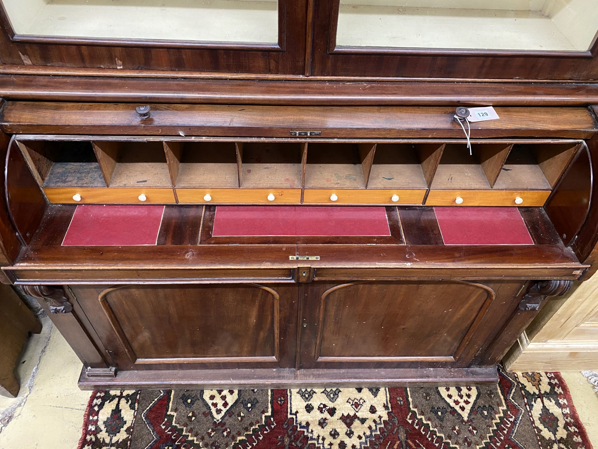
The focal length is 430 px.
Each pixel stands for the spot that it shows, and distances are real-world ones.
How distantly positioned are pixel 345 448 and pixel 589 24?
5.00ft

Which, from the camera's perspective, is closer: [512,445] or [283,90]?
[283,90]

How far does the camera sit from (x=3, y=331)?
1.67 metres

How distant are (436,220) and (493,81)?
0.40 metres

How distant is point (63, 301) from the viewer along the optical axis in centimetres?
129

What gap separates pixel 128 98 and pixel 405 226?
2.67ft

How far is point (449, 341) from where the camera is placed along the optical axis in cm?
155

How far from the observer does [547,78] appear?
1.11 m

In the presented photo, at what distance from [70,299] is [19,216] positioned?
300 mm

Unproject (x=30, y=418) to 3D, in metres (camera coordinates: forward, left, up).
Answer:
(1.65, 1.02, -0.74)

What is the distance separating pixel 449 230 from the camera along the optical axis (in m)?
1.25

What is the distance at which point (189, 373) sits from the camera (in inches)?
65.6

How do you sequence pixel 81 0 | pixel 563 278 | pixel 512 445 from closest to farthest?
pixel 81 0 → pixel 563 278 → pixel 512 445

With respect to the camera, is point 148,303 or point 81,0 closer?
point 81,0

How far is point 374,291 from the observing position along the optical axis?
1.33m

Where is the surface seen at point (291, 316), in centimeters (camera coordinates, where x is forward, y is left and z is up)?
(140, 3, -29)

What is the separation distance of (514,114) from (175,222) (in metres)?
0.96

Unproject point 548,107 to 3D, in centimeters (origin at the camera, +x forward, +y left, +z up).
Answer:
(113, -65, 31)

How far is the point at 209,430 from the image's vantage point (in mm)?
1643

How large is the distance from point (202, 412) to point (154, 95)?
122 centimetres

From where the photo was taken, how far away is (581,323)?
164 centimetres

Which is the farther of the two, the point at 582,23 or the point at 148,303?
the point at 148,303

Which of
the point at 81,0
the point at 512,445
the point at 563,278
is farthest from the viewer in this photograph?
the point at 512,445
